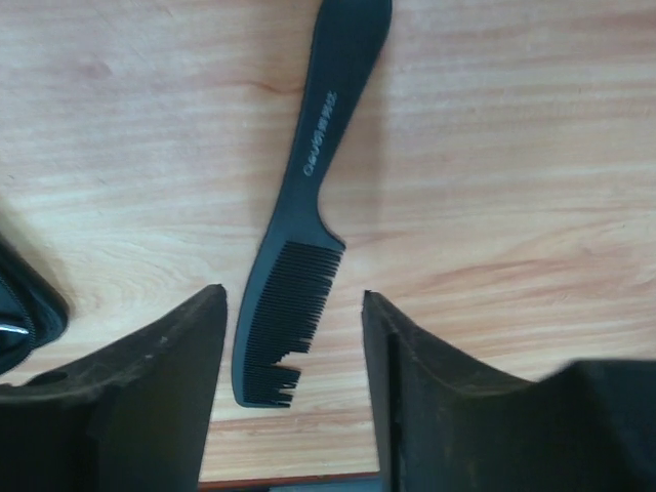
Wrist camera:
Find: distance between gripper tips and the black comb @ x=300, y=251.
About 33 millimetres.

